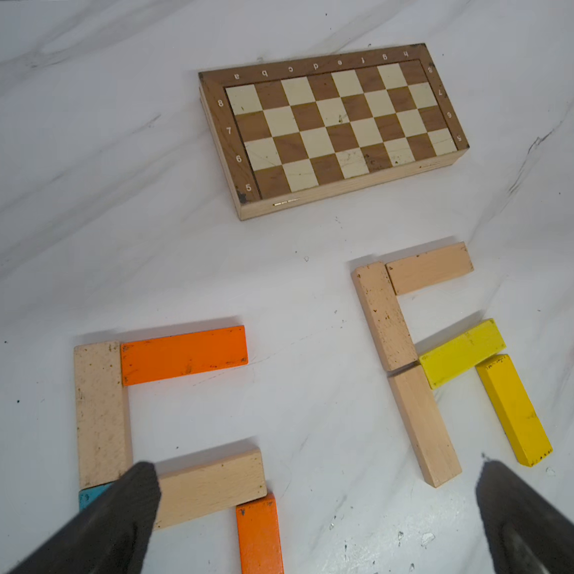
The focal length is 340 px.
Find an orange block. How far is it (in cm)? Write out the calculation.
Location: (159, 358)
Opposite edges: (180, 335), (186, 374)
Apparent size = √((186 - 180)² + (374 - 335)²) = 39 px
Physical size ≈ 2.8 cm
Depth = focal length × physical size / apparent size = 340 × 2.8 / 39 = 24.4 cm
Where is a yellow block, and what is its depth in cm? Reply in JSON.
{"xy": [529, 440], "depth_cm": 30.5}
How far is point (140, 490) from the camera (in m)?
0.087
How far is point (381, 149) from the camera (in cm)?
31.7
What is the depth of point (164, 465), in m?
0.247
